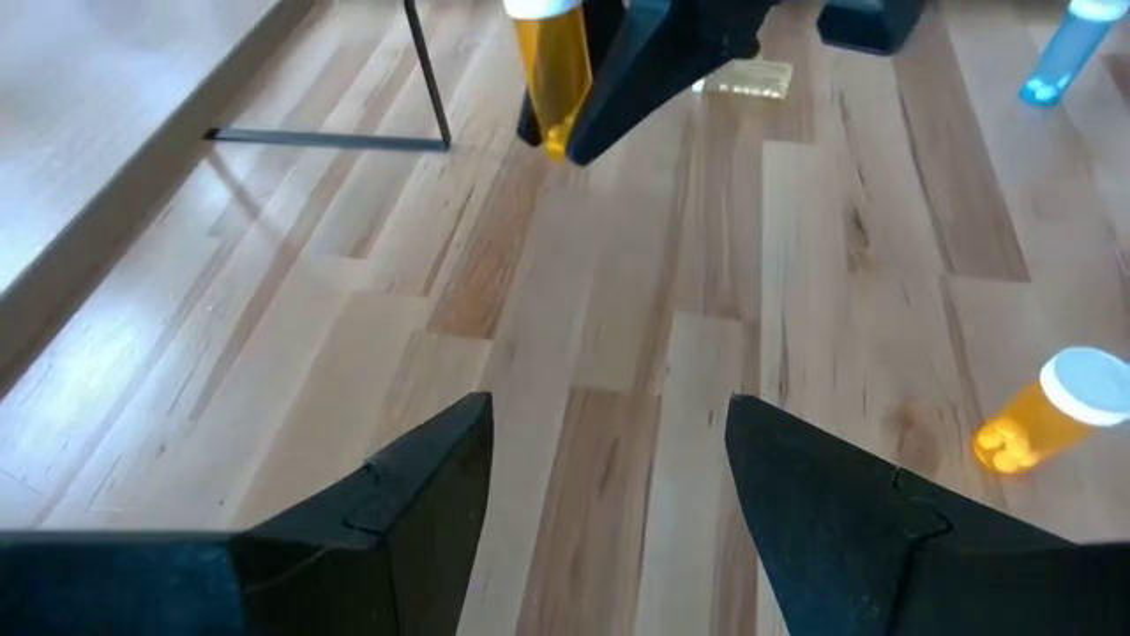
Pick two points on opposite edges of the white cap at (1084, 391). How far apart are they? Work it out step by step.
True size ≈ 2.6 cm
Edge pixels: (1084, 348), (1084, 423)
Size in pixels = 423 - 348 = 75 px
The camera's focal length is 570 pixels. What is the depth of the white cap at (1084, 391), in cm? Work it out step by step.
Distance = focal length × true size / size in pixels = 570 × 2.6 / 75 = 19.8 cm
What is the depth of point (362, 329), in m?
0.304
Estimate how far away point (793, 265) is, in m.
0.304
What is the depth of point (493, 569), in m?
0.230
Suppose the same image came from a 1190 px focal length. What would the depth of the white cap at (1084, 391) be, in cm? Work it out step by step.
Distance = focal length × true size / size in pixels = 1190 × 2.6 / 75 = 41.3 cm
